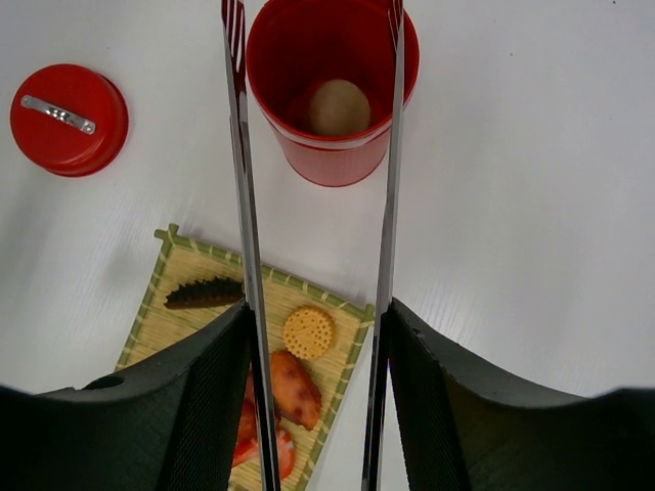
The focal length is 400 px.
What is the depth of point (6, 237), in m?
0.40
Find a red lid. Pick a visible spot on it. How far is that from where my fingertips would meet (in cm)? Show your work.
Where the fingertips would meet: at (317, 303), depth ≈ 14.9 cm
Red lid: at (69, 113), depth ≈ 36.6 cm
Ahead = object depth − fingertip depth = 36.6 − 14.9 = 21.7 cm
Right of the fingertips ≈ -23.4 cm
Down from the fingertips ≈ -14.6 cm
Straight-line distance = √(ahead² + right² + down²) = √(21.7² + (-23.4)² + (-14.6)²) = 35.1 cm
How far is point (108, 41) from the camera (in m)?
0.40
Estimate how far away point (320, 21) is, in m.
0.28
